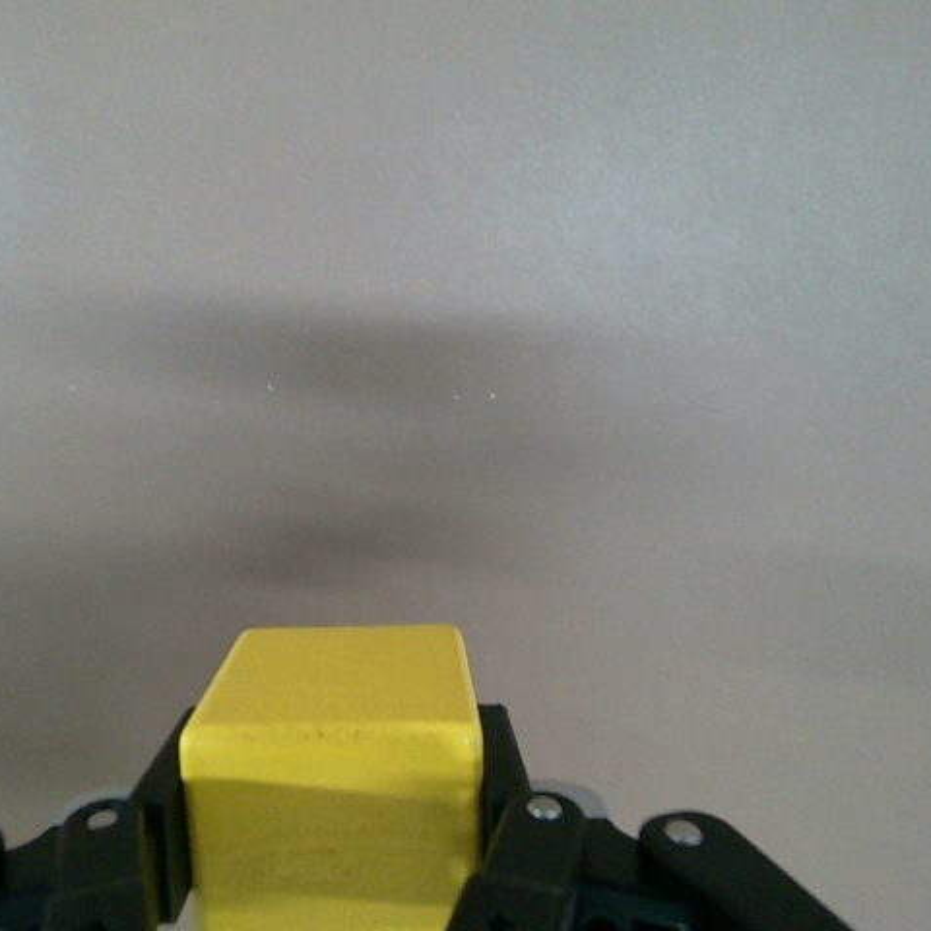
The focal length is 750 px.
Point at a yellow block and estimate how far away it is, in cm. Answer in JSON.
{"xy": [332, 738], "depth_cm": 11.8}
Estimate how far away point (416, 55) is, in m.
0.310
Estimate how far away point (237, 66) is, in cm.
32.2
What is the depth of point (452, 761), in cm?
11.7
